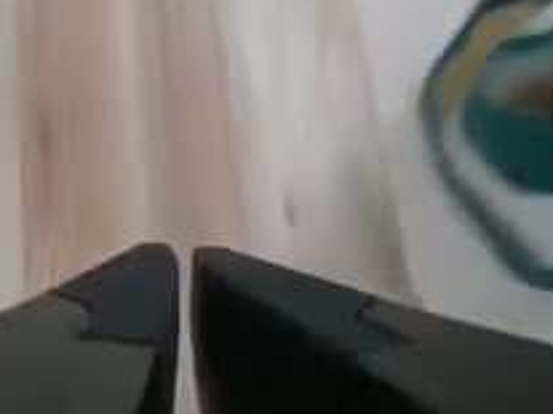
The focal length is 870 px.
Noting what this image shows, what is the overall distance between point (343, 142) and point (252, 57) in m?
0.047

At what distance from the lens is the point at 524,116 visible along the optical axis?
0.609 ft

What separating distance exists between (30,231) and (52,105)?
49 millimetres

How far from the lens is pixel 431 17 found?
0.349 meters

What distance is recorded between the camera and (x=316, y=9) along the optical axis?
1.126 ft

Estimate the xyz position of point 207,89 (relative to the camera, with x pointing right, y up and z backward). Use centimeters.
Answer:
(-2.7, 4.4, -32.4)

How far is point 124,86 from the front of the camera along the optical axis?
1.049 feet

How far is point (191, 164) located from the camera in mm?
314

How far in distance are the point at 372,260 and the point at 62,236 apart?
0.351ft

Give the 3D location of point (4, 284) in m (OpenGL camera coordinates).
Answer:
(-0.093, -0.027, -0.288)

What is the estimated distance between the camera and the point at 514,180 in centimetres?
19.5

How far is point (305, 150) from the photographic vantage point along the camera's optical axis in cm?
32.2

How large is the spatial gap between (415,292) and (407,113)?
67 millimetres

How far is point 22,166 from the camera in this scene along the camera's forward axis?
0.303 m

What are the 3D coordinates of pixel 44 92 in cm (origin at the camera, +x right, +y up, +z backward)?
(-8.7, 4.3, -31.4)

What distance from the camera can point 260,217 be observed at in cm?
31.1
